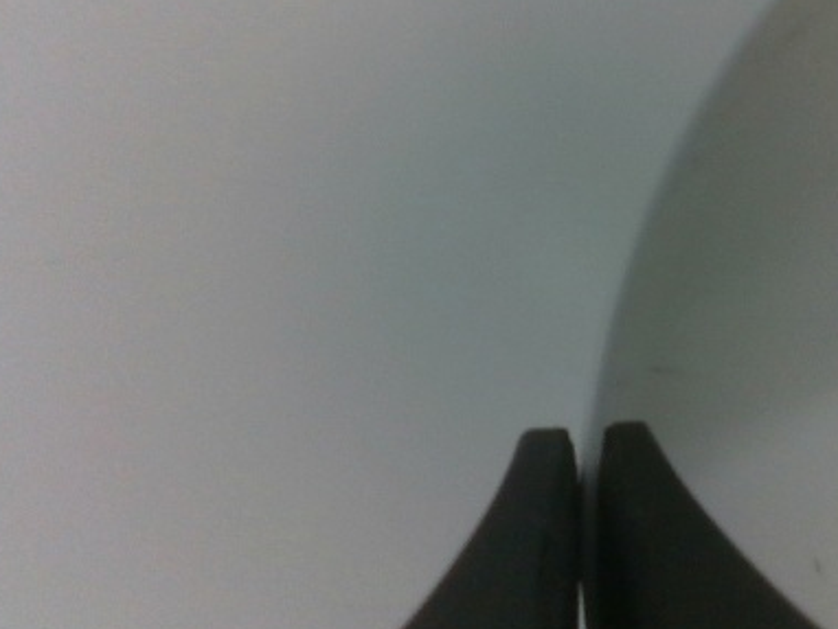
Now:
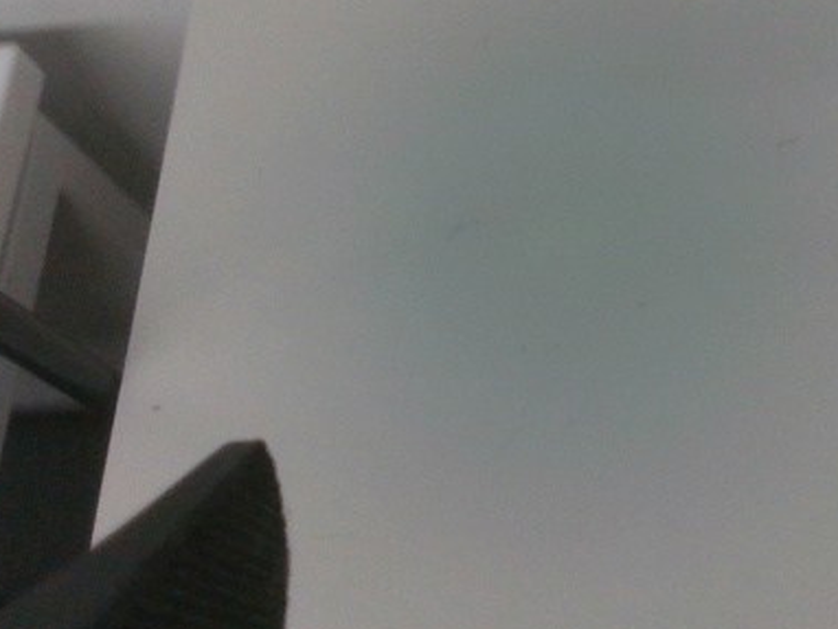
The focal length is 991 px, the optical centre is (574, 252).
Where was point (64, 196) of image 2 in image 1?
out of view
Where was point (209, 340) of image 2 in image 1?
out of view
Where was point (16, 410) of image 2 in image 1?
out of view
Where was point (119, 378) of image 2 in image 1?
out of view
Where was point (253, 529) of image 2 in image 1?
on the gripper
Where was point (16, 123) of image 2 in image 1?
out of view
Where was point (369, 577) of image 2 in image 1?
out of view
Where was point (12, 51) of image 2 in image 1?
out of view
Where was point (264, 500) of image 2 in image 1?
on the gripper
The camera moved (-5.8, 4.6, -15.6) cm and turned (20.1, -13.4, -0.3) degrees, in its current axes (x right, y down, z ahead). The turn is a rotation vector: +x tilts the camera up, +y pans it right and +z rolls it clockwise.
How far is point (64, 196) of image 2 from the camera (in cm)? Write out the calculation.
Same point in image 1: out of view, so can't triangulate
Depth ≈ 57.4 cm
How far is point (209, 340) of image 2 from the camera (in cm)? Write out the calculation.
Same point in image 1: out of view, so can't triangulate
Depth ≈ 43.0 cm
